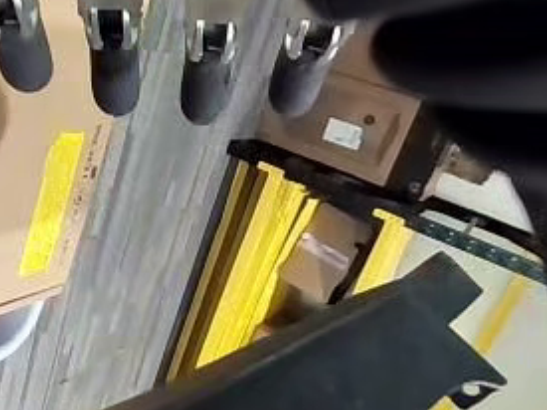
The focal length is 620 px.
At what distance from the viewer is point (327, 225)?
188.5cm

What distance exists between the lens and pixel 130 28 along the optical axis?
150mm

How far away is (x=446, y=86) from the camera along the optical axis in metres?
0.076

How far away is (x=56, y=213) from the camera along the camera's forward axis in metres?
0.428

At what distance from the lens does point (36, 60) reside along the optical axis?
0.148 meters

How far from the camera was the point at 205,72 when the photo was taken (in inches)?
6.38

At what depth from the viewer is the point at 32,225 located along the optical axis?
409 mm
